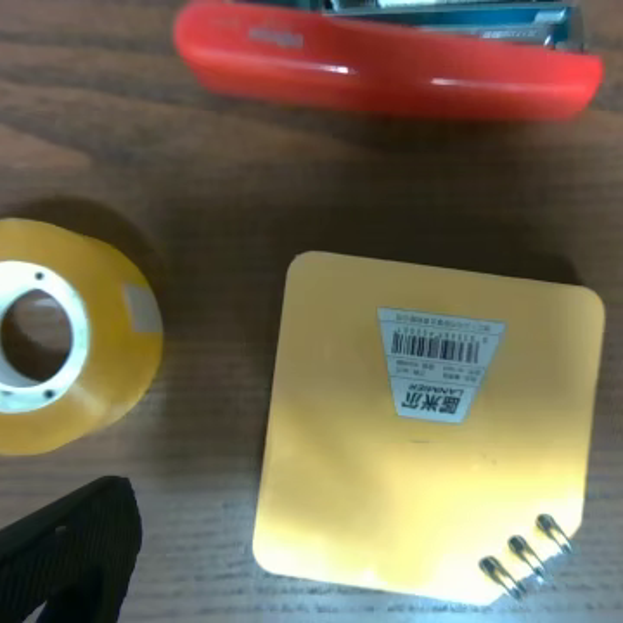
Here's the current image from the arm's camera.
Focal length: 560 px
Q1. How far should the hand move laterally to line up with the glossy tape roll at (9,414)? Answer in a sentence.
A1. Taken left-right from the claw, the glossy tape roll at (9,414) is located 8.8 centimeters left.

Q2. What distance along the pointing axis separates the jaws from the glossy tape roll at (9,414)? Answer in a sentence.
A2. In the gripper's forward direction, the gap from the tips to the glossy tape roll at (9,414) measures 3.5 centimeters.

